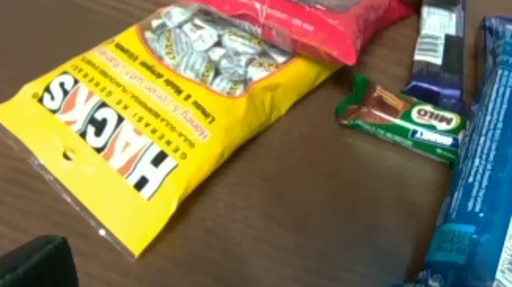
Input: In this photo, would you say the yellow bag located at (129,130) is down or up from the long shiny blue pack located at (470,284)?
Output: up
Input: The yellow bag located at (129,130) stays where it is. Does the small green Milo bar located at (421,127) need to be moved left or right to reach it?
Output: left
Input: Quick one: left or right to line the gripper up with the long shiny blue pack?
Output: right
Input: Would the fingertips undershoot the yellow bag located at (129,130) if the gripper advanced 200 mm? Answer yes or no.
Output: no
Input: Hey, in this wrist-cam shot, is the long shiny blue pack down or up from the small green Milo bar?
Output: down
